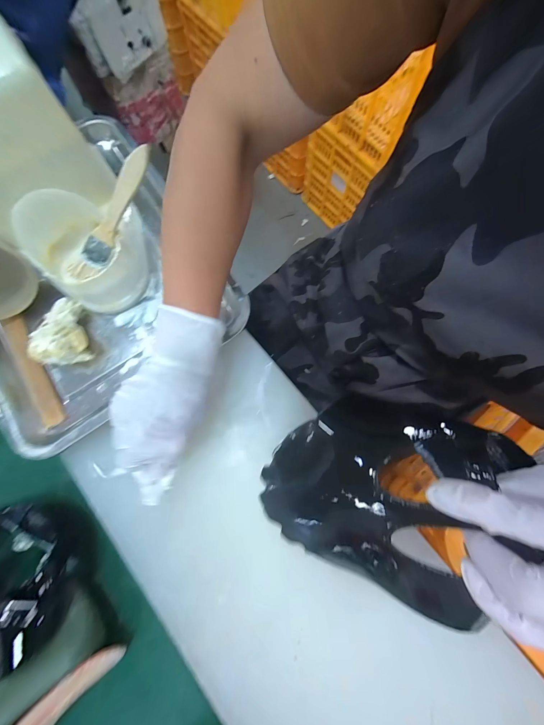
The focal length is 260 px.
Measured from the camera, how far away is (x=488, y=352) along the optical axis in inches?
8.14

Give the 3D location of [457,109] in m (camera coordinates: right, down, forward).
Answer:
(0.105, -0.144, 0.149)

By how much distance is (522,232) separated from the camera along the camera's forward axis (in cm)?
14.7

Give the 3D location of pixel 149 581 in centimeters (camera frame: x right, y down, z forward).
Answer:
(-12.0, 21.4, 25.7)

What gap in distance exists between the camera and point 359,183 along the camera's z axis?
92.2cm

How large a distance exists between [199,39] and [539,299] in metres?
1.839

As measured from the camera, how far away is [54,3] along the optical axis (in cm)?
63.7

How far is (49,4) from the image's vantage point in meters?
0.632

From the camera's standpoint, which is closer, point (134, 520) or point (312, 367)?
point (134, 520)

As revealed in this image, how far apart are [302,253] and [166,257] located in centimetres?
29.9

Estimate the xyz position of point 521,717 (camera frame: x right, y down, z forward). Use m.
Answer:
(0.259, 0.370, 0.273)

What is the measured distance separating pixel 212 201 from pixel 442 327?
22.5 cm

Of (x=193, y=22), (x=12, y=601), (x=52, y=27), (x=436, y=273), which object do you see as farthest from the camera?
(x=193, y=22)

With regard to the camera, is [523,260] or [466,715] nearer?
[523,260]

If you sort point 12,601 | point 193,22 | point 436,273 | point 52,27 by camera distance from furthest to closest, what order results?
point 193,22 > point 52,27 > point 12,601 > point 436,273

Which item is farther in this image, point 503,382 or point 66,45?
point 66,45

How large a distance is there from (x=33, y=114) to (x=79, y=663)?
0.494 metres

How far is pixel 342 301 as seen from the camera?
1.160 feet

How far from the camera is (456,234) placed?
17.6 centimetres

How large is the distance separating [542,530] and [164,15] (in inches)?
79.49

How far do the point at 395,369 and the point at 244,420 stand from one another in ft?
0.652

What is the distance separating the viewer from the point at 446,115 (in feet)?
0.507

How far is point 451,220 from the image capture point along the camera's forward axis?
6.81 inches
